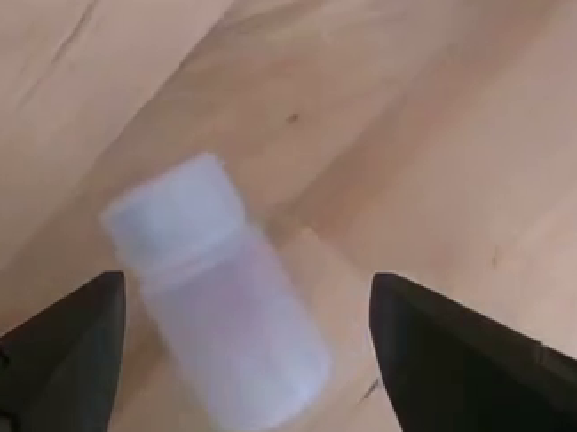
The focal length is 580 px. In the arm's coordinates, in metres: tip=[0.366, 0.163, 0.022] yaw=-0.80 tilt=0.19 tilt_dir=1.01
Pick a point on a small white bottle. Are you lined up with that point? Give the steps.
Small white bottle: at (217, 315)
Where the gripper would land: (253, 253)
Gap right in the picture ≈ -0.008 m
Gap up in the picture ≈ -0.016 m
Picture right, in the arm's axes = (cos(yaw), sin(yaw)) = (cos(-0.80), sin(-0.80)) = (0.697, -0.717)
Picture up, in the arm's axes = (-sin(yaw), cos(yaw)) = (0.717, 0.697)
Move = gap right × picture right + gap up × picture up = -0.008 × (0.697, -0.717) + (-0.016) × (0.717, 0.697) = (-0.017, -0.005) m
Goal = tip + move = (0.366, 0.163) + (-0.017, -0.005) = (0.349, 0.158) m
Length of the move = √((-0.017)² + (-0.005)²) = 0.018 m
Lined up (within 0.02 m)? 0.018 < 0.02, so yes
